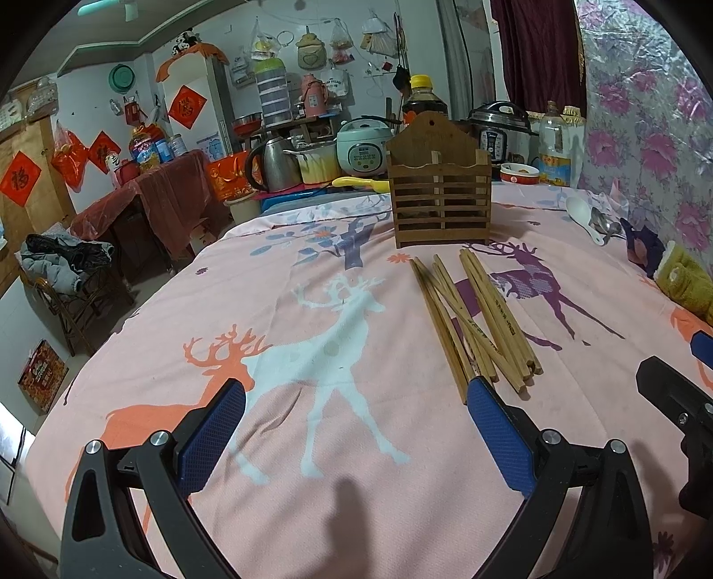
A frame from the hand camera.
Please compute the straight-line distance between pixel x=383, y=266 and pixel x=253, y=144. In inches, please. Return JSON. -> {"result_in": 89.6}
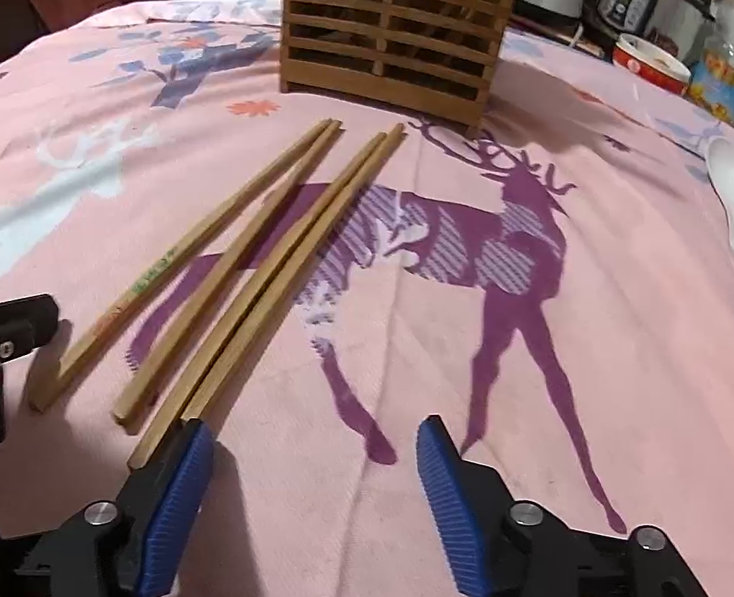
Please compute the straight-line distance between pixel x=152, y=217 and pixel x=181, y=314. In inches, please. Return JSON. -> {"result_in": 2.4}
